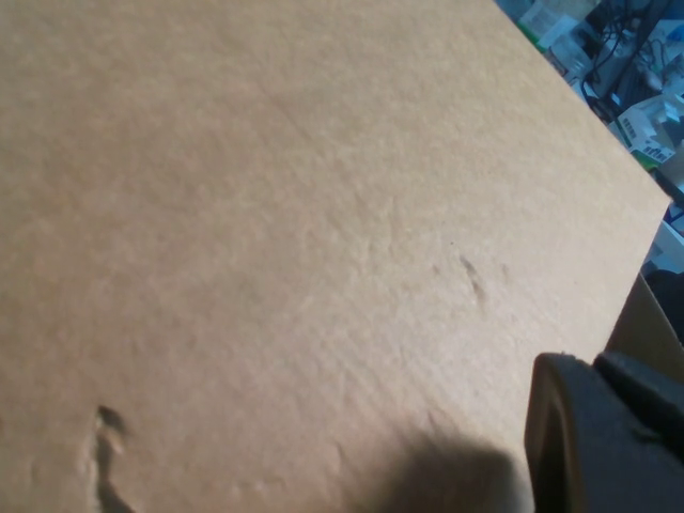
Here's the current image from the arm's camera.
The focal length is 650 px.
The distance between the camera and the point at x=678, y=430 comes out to 9 cm.
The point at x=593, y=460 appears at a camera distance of 8 cm.
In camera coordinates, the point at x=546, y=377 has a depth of 11 cm.
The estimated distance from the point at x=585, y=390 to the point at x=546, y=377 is 1 cm.
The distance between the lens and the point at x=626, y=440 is 9 cm.
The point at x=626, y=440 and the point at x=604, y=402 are 1 cm apart.
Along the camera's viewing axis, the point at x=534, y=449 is 11 cm out.
